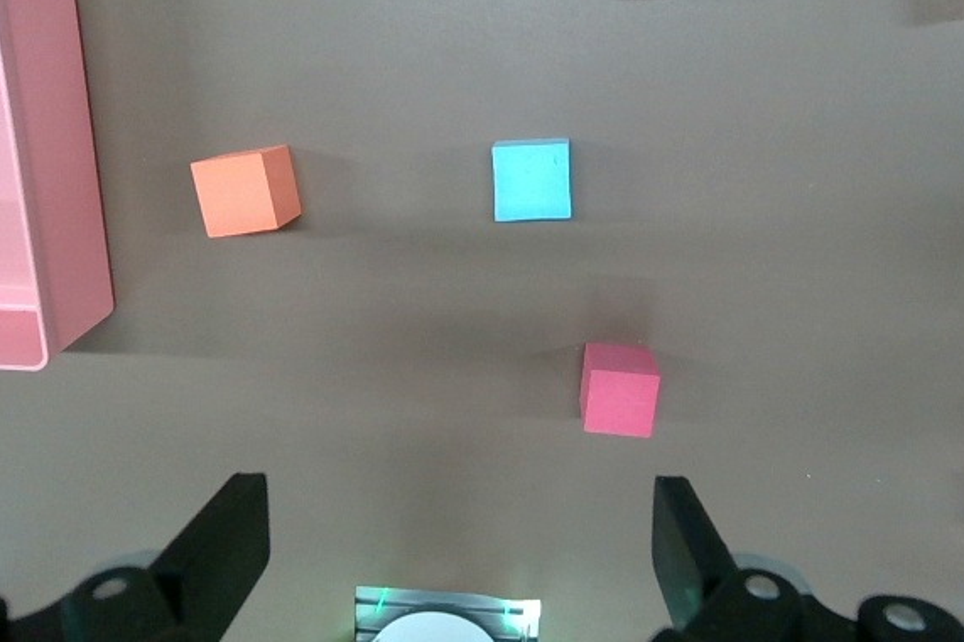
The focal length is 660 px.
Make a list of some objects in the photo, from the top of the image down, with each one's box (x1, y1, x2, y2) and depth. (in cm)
1. blue cube: [491, 139, 572, 221], 51.2 cm
2. orange cube: [191, 145, 302, 238], 52.2 cm
3. pink cube: [581, 343, 660, 438], 55.0 cm

